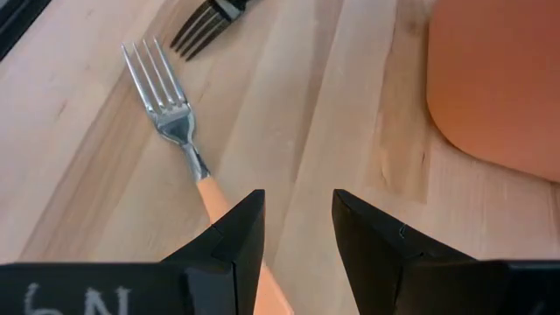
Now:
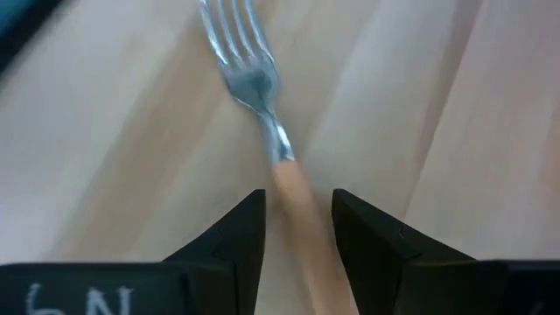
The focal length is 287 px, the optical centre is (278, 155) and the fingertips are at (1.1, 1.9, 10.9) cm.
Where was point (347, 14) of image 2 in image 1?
[239, 73]
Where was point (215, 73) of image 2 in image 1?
[143, 119]
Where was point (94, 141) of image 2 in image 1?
[43, 179]
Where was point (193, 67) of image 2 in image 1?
[124, 116]
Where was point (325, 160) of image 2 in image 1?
[230, 181]
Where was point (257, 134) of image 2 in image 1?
[181, 162]
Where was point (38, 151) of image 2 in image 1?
out of view
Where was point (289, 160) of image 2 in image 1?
[208, 178]
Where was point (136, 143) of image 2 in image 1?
[81, 181]
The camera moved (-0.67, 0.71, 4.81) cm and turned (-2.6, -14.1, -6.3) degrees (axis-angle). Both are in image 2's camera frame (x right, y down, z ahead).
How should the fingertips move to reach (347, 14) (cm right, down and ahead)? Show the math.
Same point in image 1: (239, 73)
Lens distortion: small
With the camera's turn undone = (239, 73) rotated by (2.6, 14.1, 6.3) degrees = (320, 59)
Disparity in y = 59 − 14 = 45 px
Pixels from centre = 59 − 155 = -96 px
Depth = (focal length × move down − pixels from centre × move ahead) / disparity = (287 × 0.71 − (-96) × 4.81) / 45 = (203.77 − (-461.76)) / 45 = 665.53 / 45 = 14.8 cm
Right of the camera = (x − centre x) × depth / focal length = (347 − 278) × 14.8 / 287 = 3.6 cm
Down from the camera = (y − centre y) × depth / focal length = (14 − 155) × 14.8 / 287 = -7.3 cm
Offset = (right, down, depth) − fingertips = (3.6, -7.3, 14.8) − (1.1, 1.9, 10.9) = (2.5, -9.2, 3.9) cm
Would closing now pinch that exact spot? no
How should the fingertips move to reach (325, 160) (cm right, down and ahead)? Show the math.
Same point in image 1: (230, 181)
Lens distortion: small
With the camera's turn undone = (230, 181) rotated by (2.6, 14.1, 6.3) degrees = (299, 166)
Disparity in x = 299 − 325 = -26 px
Pixels from centre = 299 − 278 = 21 px
Depth = (focal length × move right − pixels from centre × move ahead) / disparity = (287 × (-0.67) − 21 × 4.81) / (-26) = (-192.29 − 101.01) / (-26) = -293.3 / (-26) = 11.3 cm
Right of the camera = (x − centre x) × depth / focal length = (325 − 278) × 11.3 / 287 = 1.9 cm
Down from the camera = (y − centre y) × depth / focal length = (160 − 155) × 11.3 / 287 = 0.2 cm
Offset = (right, down, depth) − fingertips = (1.9, 0.2, 11.3) − (1.1, 1.9, 10.9) = (0.8, -1.7, 0.4) cm
Would closing now pinch that exact spot? maybe
